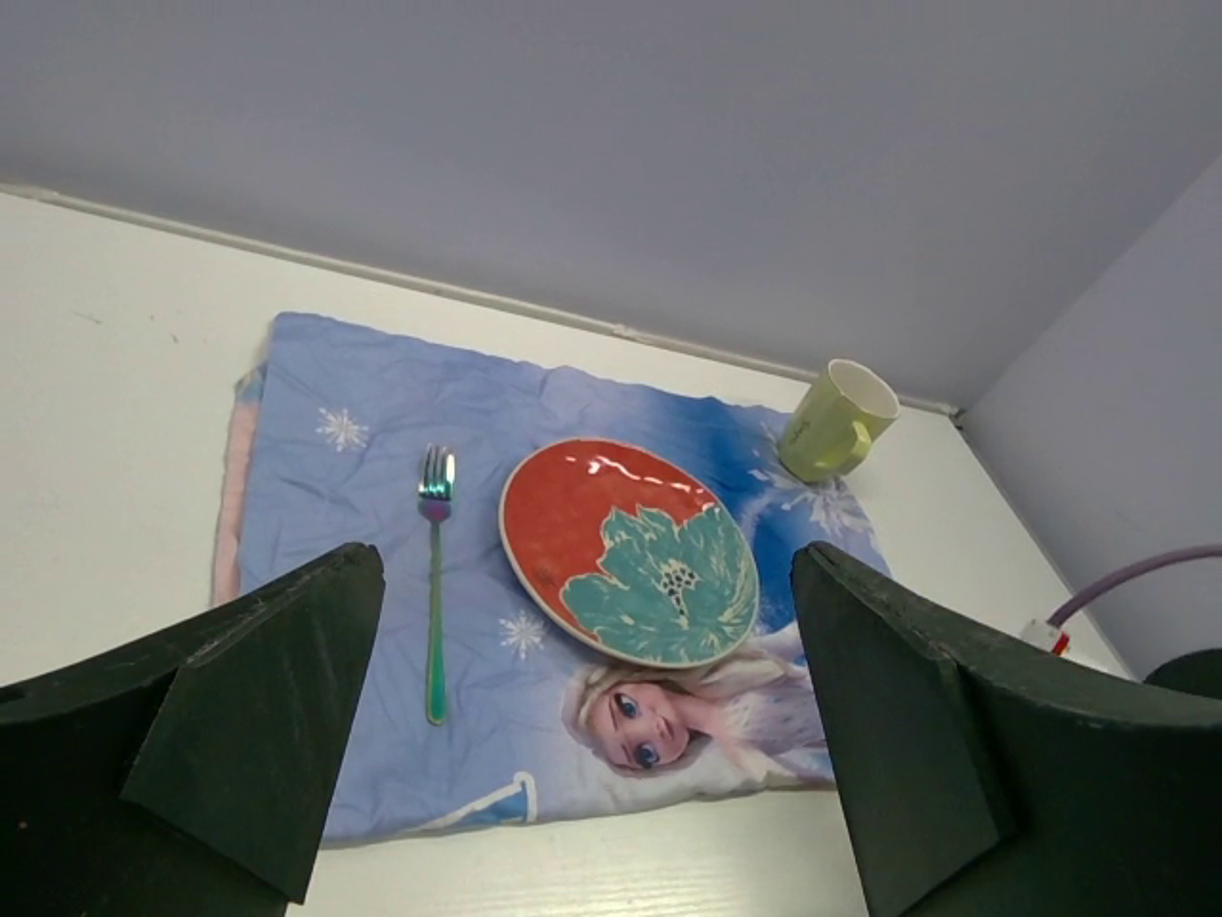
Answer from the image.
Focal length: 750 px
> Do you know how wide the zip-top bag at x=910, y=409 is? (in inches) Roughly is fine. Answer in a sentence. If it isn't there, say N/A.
N/A
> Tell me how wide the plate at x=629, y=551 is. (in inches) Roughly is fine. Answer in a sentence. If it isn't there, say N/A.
It's about 8 inches across.
